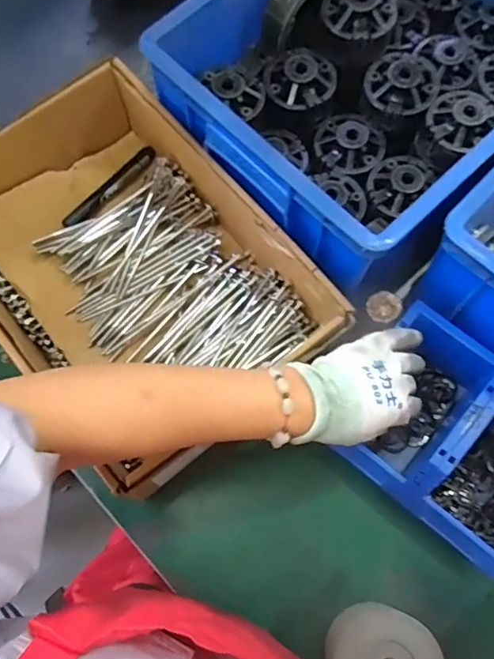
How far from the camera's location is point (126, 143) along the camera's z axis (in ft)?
2.06

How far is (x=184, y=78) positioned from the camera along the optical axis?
48.9cm

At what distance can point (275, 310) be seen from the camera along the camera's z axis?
514 millimetres

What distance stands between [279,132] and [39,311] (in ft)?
1.01

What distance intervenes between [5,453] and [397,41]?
591 millimetres

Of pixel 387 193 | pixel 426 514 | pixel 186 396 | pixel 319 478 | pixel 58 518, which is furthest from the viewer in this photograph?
pixel 58 518

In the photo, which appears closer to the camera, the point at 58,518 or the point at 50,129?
the point at 50,129

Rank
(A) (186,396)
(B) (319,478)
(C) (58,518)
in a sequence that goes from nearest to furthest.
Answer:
(A) (186,396) → (B) (319,478) → (C) (58,518)

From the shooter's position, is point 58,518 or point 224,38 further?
point 58,518

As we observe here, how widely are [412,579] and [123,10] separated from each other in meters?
0.78

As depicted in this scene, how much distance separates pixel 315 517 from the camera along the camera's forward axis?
482 millimetres

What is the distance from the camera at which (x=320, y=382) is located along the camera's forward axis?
396 mm

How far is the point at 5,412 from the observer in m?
0.29

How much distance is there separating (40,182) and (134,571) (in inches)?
17.49

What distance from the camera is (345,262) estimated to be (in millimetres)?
483

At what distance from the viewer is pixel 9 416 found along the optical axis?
0.29m

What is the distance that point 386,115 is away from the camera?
0.56 m

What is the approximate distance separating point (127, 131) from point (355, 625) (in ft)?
1.89

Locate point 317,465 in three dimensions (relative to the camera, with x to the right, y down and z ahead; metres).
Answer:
(0.070, 0.137, 0.497)

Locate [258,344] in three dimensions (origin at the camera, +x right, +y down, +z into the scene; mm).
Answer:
(11, 17, 505)

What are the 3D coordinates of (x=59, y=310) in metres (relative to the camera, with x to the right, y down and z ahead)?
(-0.188, -0.017, 0.514)

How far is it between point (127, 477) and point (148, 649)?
0.540 feet

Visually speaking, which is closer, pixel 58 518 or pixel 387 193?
pixel 387 193
